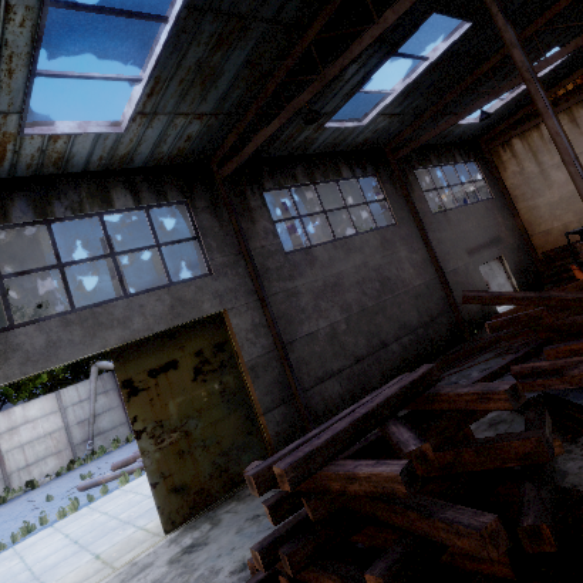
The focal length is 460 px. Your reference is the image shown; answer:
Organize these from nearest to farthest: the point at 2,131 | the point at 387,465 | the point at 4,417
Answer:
1. the point at 387,465
2. the point at 2,131
3. the point at 4,417

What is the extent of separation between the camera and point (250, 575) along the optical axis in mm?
7117

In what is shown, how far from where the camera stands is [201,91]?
9110mm

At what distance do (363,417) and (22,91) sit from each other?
7.28 m

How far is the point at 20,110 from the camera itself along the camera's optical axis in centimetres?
756

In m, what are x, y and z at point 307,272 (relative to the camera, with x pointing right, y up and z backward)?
(0.49, 0.63, -13.41)

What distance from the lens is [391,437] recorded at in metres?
5.16

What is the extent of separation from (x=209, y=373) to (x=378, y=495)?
7.07 meters

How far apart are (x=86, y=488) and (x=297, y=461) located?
1512 centimetres

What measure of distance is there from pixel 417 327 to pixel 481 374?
441cm

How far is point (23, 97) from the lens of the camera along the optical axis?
730cm

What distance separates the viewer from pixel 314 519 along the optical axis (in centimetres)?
521

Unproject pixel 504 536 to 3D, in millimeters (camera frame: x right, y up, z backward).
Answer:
(1679, -1898, -3857)

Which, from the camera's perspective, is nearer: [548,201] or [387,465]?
[387,465]

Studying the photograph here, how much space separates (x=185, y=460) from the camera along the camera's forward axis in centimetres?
1037

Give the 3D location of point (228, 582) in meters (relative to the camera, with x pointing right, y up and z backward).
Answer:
(-0.91, -4.12, -7.18)

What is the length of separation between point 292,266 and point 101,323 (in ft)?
17.8

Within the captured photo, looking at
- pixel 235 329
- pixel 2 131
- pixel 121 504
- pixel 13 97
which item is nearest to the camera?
pixel 13 97

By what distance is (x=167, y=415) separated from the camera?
1034 cm

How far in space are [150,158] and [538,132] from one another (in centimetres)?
1823

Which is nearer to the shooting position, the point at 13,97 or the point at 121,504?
the point at 13,97

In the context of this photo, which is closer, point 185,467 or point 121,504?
point 185,467

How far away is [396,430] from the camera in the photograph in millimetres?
5318
